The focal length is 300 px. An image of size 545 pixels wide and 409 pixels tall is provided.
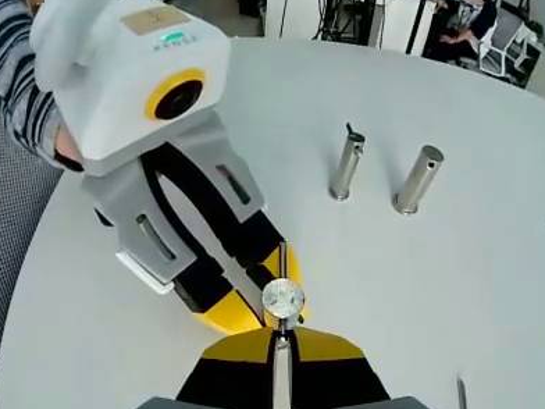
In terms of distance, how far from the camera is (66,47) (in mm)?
72

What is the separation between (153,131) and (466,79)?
2.099 ft

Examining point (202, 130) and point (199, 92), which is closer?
point (199, 92)

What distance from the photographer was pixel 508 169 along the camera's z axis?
30.4 cm

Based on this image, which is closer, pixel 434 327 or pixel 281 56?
pixel 434 327

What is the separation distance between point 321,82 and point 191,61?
1.096ft

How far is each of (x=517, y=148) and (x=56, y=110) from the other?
21.90 inches

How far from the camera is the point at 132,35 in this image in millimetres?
78

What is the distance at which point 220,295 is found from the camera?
13.4 cm

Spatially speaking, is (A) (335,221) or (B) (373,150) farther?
(B) (373,150)

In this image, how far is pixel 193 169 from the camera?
5.95 inches

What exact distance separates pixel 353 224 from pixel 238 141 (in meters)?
0.141

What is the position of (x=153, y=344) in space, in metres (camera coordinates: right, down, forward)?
(-0.076, 0.090, 0.162)

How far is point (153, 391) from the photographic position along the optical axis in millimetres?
142

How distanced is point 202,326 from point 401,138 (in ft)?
0.942

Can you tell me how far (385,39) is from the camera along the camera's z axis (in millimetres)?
1665

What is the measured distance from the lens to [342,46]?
0.500m

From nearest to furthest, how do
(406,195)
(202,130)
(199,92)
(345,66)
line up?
(199,92)
(202,130)
(406,195)
(345,66)

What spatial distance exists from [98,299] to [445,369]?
25.1 centimetres

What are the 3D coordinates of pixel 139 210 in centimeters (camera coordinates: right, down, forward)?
(-6.2, 0.3, 12.7)

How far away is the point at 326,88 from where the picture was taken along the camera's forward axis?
1.234ft

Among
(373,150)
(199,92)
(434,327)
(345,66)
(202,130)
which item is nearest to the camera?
(199,92)

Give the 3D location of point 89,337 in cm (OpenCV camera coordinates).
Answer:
(-12.4, 9.2, 15.7)
